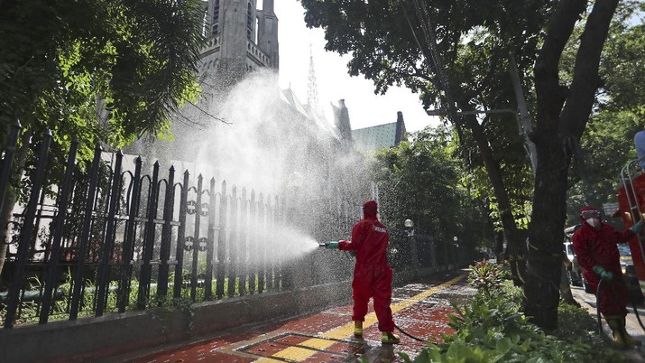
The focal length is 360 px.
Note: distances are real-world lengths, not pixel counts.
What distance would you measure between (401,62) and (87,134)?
30.8ft

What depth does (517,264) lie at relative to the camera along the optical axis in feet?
27.5

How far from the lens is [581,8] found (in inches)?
145

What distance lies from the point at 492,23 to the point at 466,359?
383 inches

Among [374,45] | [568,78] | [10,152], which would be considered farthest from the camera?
[568,78]

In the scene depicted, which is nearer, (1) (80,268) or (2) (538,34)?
(1) (80,268)

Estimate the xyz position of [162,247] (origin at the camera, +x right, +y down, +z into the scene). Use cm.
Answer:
(-206, 85, 466)

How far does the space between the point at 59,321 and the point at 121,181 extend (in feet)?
5.10

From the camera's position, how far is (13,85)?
136 inches

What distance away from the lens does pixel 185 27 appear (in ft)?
17.1

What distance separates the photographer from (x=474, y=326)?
2.92 meters

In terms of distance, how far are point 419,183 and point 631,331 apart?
14.3m

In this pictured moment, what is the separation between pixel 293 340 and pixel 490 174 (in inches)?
289

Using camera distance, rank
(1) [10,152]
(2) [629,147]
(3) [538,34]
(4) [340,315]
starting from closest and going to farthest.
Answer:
(1) [10,152]
(4) [340,315]
(3) [538,34]
(2) [629,147]

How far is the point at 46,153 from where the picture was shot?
3.49 meters

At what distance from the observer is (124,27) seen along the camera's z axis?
226 inches

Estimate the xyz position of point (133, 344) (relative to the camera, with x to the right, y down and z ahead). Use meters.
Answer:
(-2.07, 1.79, 3.98)

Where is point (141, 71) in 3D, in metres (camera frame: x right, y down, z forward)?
(-2.82, -1.70, 5.62)

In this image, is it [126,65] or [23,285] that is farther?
[126,65]

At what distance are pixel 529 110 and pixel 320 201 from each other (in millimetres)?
6806

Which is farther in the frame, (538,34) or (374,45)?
(374,45)

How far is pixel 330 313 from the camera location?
670cm

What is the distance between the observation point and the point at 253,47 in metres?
33.7
